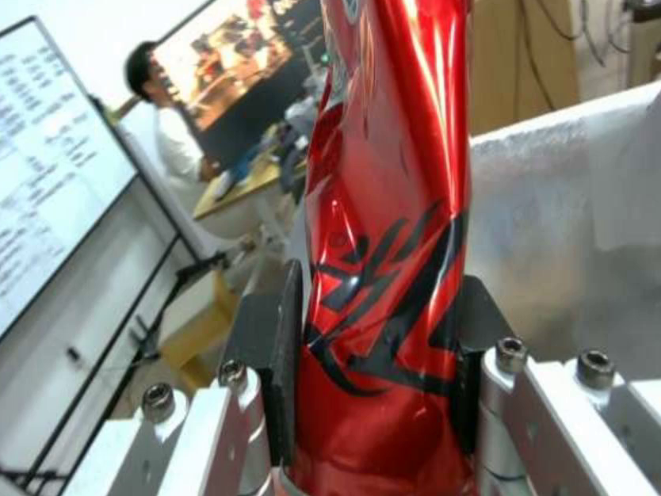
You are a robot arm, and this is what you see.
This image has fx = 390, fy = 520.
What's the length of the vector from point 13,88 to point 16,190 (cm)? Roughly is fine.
It comes to 45 cm.

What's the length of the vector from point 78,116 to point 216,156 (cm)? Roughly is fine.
It comes to 161 cm.

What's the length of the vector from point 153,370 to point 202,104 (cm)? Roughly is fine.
It comes to 176 cm.

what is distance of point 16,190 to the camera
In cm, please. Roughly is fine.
198 cm or so.

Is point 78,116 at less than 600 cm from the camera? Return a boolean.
true

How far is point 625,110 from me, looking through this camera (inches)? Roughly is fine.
It's 10 in away.

